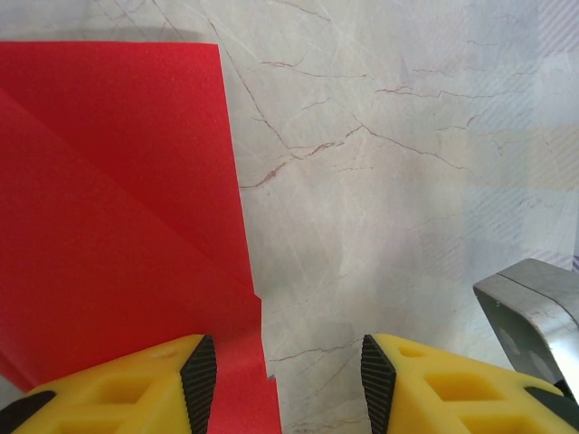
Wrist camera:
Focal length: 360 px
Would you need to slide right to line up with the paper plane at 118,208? no
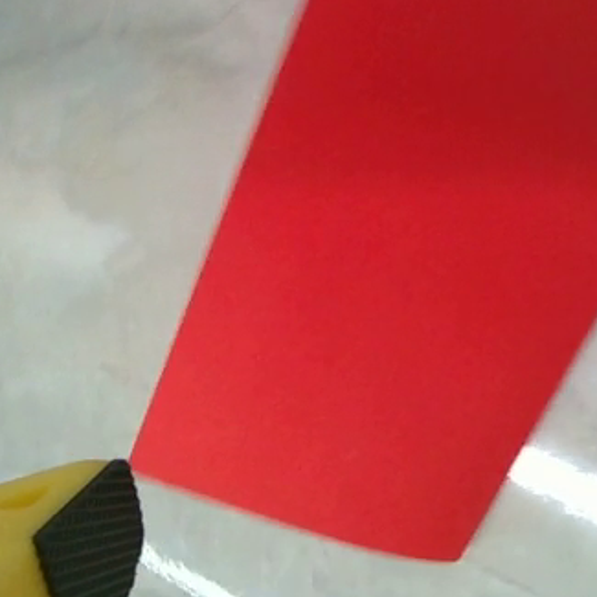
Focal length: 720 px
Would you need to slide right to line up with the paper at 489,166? yes
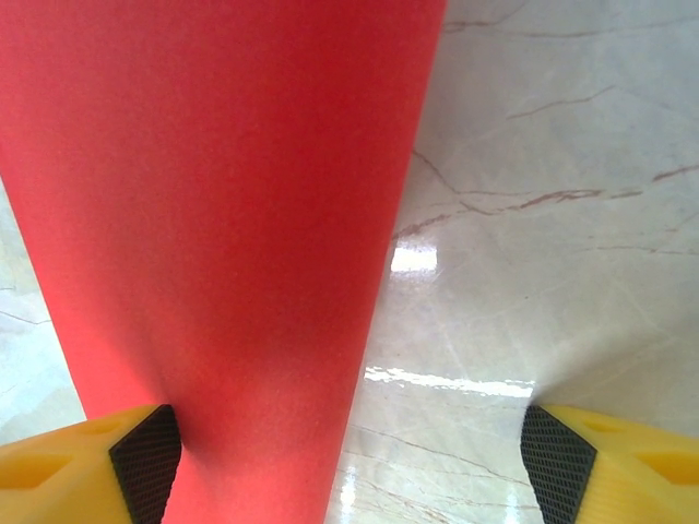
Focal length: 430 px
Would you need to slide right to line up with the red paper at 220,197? no
